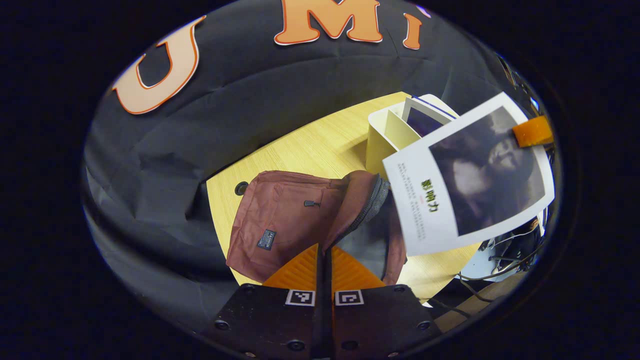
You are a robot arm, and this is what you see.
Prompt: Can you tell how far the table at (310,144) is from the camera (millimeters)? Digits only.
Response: 543

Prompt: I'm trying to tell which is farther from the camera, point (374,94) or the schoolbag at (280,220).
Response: point (374,94)

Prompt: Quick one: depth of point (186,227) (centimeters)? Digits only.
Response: 37.9

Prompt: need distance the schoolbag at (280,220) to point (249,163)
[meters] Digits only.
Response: 0.306

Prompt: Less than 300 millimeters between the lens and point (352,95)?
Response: Nope

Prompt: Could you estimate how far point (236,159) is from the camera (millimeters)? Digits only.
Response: 516

